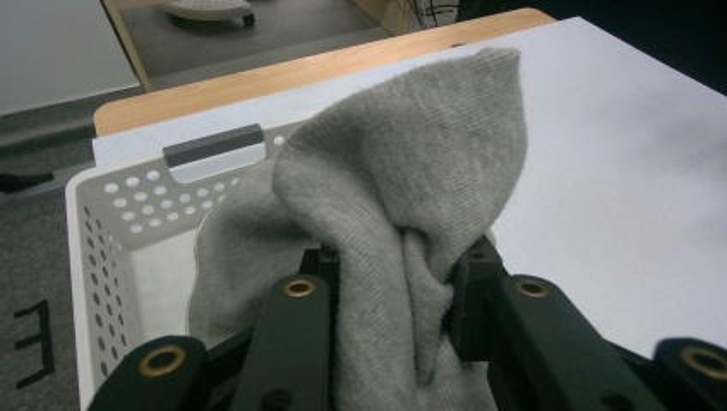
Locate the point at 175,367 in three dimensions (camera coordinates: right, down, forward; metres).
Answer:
(-0.029, 0.025, 0.057)

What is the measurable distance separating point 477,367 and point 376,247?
0.036 m

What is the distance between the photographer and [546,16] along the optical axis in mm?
720

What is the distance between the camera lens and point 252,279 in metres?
0.127

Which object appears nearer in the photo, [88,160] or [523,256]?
[523,256]

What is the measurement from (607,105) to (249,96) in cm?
49.6

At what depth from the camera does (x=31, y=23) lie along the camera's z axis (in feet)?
3.782

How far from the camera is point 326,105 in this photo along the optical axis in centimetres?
47.6

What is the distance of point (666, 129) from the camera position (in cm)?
48.5

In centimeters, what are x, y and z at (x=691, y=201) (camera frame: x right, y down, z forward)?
(36.1, -0.5, 40.6)

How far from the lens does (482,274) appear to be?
0.080 meters

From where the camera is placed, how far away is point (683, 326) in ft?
1.023

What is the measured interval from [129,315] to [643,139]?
1.923 ft

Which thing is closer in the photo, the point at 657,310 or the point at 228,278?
the point at 228,278

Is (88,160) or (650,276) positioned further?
(88,160)

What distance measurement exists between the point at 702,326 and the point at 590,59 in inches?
17.42

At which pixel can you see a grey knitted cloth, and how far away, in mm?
[403, 197], 84 mm

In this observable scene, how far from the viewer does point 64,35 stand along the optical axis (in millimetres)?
1211
